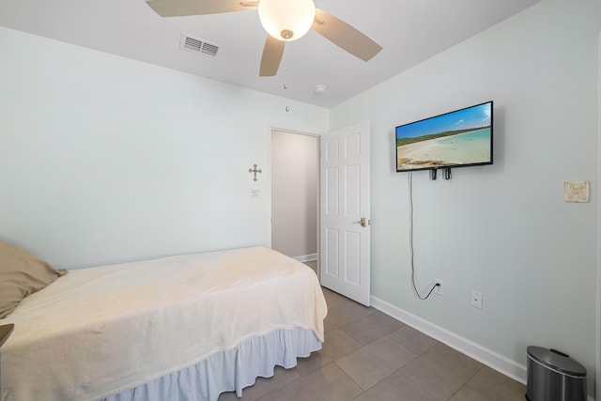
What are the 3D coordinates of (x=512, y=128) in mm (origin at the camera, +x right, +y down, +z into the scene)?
(1493, -510, 1640)

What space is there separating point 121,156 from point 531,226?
327 cm

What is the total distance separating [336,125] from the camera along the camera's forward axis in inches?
128

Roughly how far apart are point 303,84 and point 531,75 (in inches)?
74.8

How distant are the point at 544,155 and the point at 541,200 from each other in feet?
0.96

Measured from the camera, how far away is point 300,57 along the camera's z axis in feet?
6.86

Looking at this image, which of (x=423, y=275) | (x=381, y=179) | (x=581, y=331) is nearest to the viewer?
(x=581, y=331)

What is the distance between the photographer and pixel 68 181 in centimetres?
193

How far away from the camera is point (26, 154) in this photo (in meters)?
1.81

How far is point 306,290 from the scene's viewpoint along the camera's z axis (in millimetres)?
1785

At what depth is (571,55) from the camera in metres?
1.40

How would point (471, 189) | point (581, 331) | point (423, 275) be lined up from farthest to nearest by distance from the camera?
point (423, 275)
point (471, 189)
point (581, 331)

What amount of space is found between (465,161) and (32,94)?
11.2 feet

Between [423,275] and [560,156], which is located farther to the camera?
[423,275]

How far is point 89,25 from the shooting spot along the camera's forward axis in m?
1.72

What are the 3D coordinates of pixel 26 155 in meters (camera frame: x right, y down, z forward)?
(-2.12, -0.35, 1.80)

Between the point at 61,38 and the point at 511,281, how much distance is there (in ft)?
12.8

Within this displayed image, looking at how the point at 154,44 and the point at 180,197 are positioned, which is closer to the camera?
the point at 154,44

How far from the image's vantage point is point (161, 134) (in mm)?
2279

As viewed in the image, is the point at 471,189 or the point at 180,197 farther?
the point at 180,197

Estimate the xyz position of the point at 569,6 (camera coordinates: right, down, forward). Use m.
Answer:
(1.62, -1.17, 1.40)

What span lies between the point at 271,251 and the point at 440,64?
7.72 feet

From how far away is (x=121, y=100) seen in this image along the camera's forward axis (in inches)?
83.0
